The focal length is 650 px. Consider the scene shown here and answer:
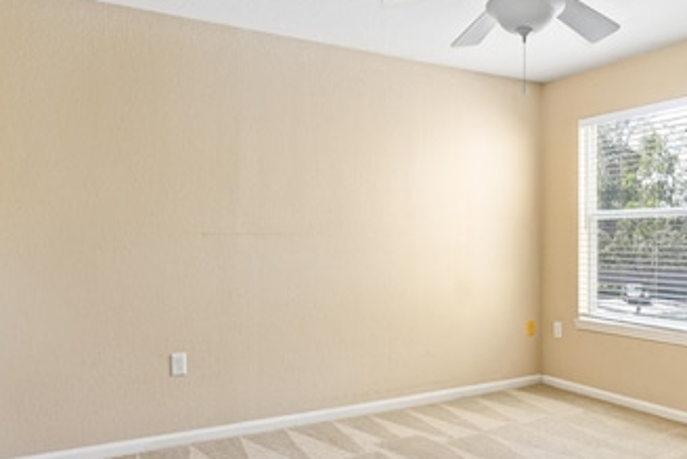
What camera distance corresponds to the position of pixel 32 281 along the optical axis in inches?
140

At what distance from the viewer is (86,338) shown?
3677 millimetres

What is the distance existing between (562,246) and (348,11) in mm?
2501

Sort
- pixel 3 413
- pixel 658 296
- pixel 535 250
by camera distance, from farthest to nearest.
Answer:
pixel 535 250 → pixel 658 296 → pixel 3 413

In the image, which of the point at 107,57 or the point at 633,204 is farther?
the point at 633,204

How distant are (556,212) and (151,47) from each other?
10.3 ft

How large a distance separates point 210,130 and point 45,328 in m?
1.40

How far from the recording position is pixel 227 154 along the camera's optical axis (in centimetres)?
405

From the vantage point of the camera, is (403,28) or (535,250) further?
(535,250)

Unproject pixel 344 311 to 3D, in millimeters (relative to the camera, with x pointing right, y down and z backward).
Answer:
(19, 554, -4390)

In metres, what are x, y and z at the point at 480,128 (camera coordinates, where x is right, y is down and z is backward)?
(1.06, -0.77, -4.96)

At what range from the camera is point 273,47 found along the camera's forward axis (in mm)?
4203

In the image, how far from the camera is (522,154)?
5.16m

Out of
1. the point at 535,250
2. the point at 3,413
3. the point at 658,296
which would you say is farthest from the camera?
the point at 535,250

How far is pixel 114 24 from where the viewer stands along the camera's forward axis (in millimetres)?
3781

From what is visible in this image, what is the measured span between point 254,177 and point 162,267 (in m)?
0.77

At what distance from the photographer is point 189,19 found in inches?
156

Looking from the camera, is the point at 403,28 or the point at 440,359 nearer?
the point at 403,28

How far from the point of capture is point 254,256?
412 cm

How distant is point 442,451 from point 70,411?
203 cm

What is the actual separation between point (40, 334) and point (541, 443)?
2.81 m

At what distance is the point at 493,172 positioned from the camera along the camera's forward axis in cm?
503

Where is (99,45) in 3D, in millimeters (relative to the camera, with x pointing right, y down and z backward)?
(-1292, -983, -3749)
